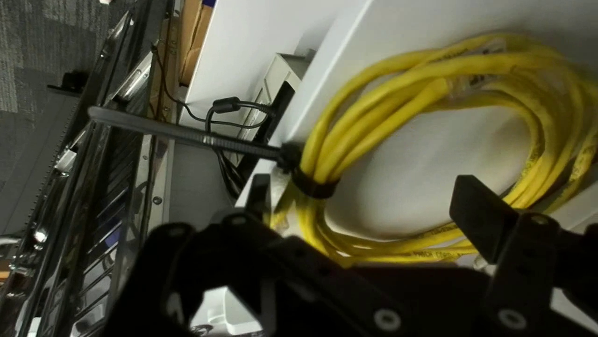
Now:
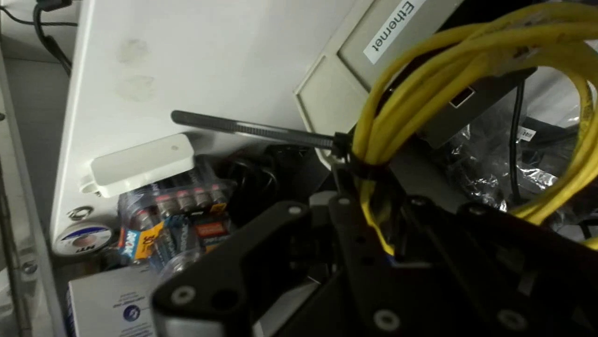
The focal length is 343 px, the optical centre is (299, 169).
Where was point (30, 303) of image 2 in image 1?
out of view
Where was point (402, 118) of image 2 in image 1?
moved
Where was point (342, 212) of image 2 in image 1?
on the gripper
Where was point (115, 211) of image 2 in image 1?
hidden
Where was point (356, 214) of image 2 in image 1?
on the gripper
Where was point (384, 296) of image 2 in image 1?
on the gripper
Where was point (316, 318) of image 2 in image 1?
on the gripper
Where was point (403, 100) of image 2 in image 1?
moved
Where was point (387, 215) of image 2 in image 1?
on the gripper
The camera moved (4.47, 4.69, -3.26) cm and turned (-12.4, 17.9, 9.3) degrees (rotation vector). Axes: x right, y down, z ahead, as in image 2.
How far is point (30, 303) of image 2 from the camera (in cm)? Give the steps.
Match in image 1: out of view, so can't triangulate
Estimated depth ~ 31.3 cm
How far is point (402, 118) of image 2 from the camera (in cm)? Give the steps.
Match in image 1: it moved, so can't triangulate
Estimated depth ~ 14.3 cm
